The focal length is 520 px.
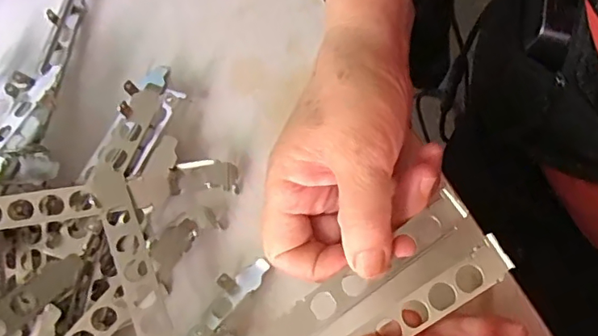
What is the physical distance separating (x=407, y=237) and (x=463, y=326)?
0.052 m

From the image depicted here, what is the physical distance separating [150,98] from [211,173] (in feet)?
0.215

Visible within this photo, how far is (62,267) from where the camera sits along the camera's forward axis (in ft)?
1.065

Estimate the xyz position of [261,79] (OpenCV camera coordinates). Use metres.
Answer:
(-0.024, -0.060, 0.358)

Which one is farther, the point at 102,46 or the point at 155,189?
the point at 102,46

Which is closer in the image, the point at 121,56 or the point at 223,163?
the point at 223,163

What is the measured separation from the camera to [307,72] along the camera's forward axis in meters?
0.350

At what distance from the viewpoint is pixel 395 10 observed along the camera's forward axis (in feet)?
0.894

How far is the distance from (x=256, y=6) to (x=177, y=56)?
0.064 meters

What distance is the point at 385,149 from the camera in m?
0.244

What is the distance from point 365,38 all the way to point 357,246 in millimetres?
105

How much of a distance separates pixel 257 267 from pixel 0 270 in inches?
6.07

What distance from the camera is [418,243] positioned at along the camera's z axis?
0.258 m

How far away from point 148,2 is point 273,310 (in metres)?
0.235

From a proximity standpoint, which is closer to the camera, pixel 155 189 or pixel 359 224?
pixel 359 224

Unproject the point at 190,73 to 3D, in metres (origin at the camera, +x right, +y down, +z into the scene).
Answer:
(-0.073, -0.064, 0.370)

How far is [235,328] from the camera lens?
12.27 inches

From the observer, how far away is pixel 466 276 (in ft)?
0.793

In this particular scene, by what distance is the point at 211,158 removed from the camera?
0.342 meters

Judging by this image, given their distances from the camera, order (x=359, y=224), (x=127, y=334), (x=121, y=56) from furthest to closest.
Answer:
1. (x=121, y=56)
2. (x=127, y=334)
3. (x=359, y=224)

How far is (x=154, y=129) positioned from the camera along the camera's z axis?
0.346 metres

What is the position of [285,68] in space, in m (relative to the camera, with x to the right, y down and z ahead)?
(-0.008, -0.067, 0.355)

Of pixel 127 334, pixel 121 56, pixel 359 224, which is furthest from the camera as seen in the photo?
pixel 121 56
